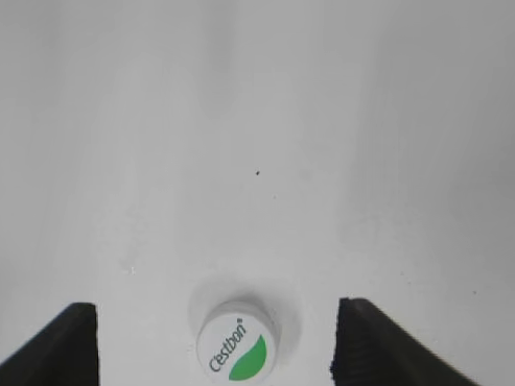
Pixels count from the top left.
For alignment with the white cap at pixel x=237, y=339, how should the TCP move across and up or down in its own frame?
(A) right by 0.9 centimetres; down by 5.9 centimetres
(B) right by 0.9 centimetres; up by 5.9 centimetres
(A) right by 0.9 centimetres; down by 5.9 centimetres
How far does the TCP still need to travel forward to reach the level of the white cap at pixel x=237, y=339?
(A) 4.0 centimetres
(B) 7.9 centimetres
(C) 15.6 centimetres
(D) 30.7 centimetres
(B) 7.9 centimetres
